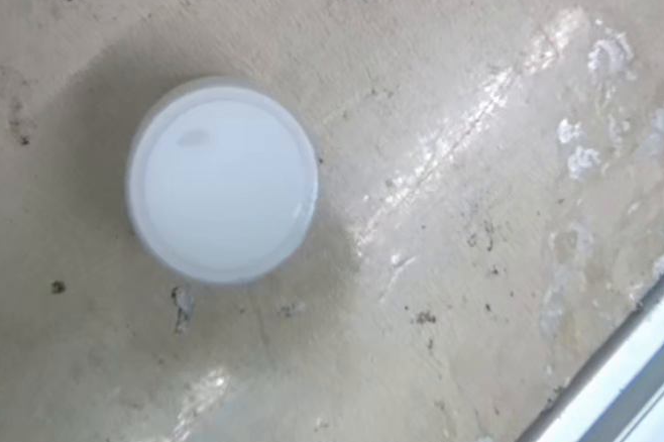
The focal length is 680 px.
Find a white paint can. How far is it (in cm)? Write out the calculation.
Position in the image: (219, 156)
Edges: (172, 269), (270, 97)
Size in pixels = sqrt((270 - 172)^2 + (269 - 97)^2) = 198 px
Real size ≈ 3.1 cm
Distance from the camera = focal length * real size / size in pixels = 680 * 3.1 / 198 = 10.6 cm
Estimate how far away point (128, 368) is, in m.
0.144
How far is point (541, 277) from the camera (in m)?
0.166
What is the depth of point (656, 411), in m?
0.176
